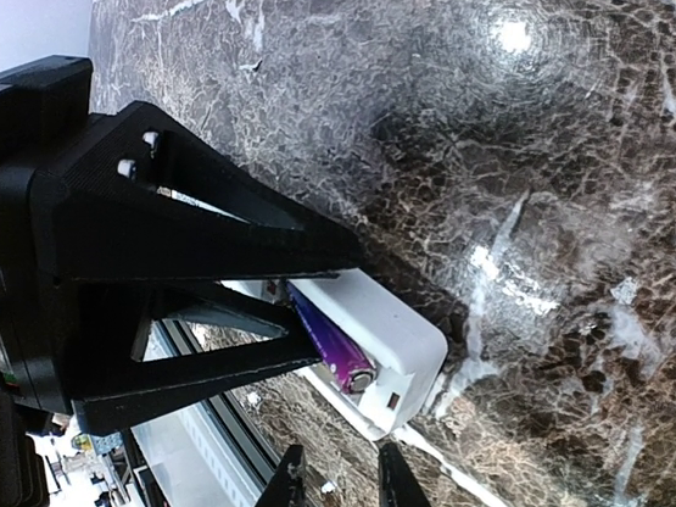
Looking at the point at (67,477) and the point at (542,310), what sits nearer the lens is the point at (542,310).
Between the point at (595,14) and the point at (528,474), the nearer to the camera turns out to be the point at (595,14).
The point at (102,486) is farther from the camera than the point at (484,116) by 91.1in.
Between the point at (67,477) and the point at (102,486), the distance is 12.4in.
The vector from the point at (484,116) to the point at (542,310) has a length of 1.9in.
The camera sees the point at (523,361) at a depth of 3.7in.
